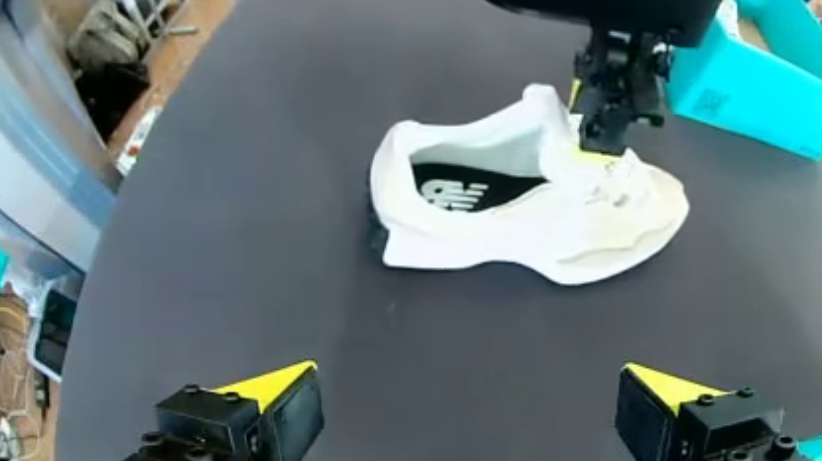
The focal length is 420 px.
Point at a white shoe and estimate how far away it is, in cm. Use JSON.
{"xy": [503, 188], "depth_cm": 35.2}
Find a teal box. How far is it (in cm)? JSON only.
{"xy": [791, 95], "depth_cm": 39.6}
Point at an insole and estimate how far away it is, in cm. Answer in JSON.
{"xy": [450, 188], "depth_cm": 34.4}
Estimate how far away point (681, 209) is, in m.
0.346
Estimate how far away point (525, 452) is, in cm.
29.5
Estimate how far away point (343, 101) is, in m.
0.430
